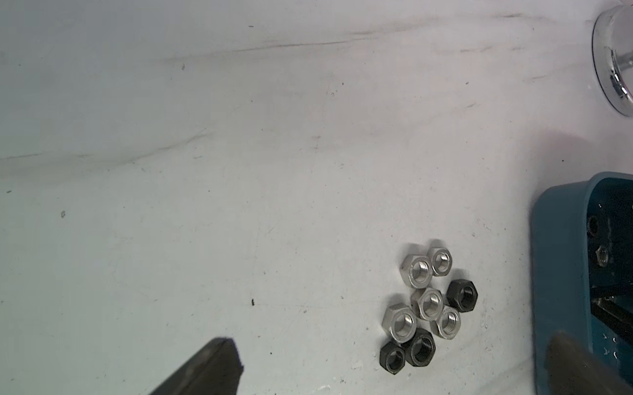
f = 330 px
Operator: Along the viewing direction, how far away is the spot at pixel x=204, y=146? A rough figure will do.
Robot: 0.22 meters.
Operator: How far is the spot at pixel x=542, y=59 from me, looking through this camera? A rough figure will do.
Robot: 0.33 meters.
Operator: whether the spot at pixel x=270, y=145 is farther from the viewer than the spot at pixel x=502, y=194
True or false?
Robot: False.
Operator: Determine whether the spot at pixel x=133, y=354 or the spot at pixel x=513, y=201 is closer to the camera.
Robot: The spot at pixel x=133, y=354.
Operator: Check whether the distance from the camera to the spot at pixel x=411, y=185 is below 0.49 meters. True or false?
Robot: True.
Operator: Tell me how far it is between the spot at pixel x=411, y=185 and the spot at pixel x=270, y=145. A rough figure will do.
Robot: 0.12 meters.
